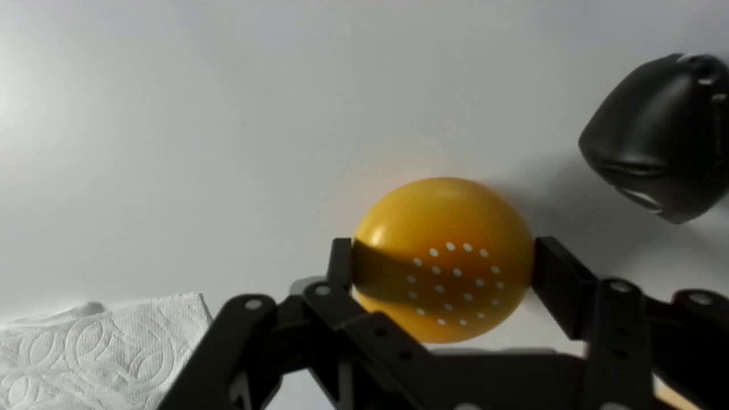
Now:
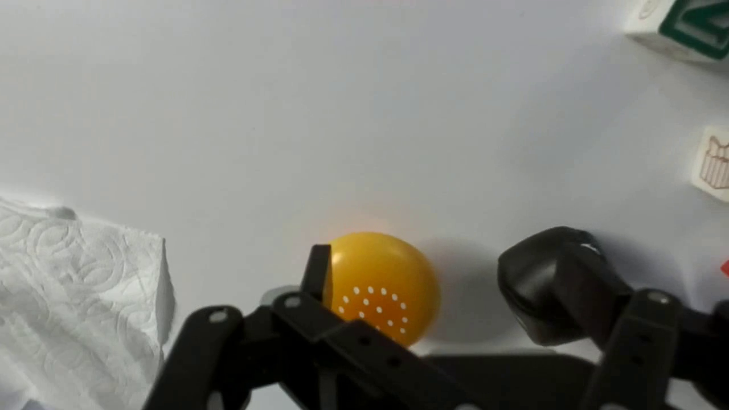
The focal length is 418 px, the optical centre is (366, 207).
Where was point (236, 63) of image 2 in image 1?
[197, 61]
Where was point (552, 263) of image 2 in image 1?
[652, 103]
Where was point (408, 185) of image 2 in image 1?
[435, 112]
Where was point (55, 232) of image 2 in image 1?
[90, 333]
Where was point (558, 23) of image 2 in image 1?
out of view
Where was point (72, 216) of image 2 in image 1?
[100, 309]
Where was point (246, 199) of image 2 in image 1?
[267, 210]
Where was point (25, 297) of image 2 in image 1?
out of view
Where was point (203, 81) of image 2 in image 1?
[172, 97]
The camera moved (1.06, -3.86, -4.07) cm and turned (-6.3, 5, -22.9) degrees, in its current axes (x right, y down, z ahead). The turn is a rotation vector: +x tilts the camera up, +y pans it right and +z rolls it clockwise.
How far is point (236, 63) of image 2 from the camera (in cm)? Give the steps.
In image 1: (197, 61)
Lens distortion: small
With the camera's turn undone = (197, 61) rotated by (6.3, -5, 22.9) degrees = (231, -66)
Shift in y = -66 - 63 = -129 px
Pixels from centre = -66 - 207 = -273 px
Depth = (focal length * move down - pixels from centre * move ahead) / shift = (418 * (-3.86) - (-273) * (-4.07)) / (-129) = (-1613.48 - 1111.11) / (-129) = -2724.59 / (-129) = 21.1 cm
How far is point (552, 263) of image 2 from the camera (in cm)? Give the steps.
In image 1: (652, 103)
Lens distortion: small
With the camera's turn undone = (652, 103) rotated by (6.3, -5, 22.9) degrees = (632, 171)
Shift in y = 171 - 263 = -92 px
Pixels from centre = 171 - 207 = -36 px
Depth = (focal length * move down - pixels from centre * move ahead) / shift = (418 * (-3.86) - (-36) * (-4.07)) / (-92) = (-1613.48 - 146.52) / (-92) = -1760 / (-92) = 19.1 cm
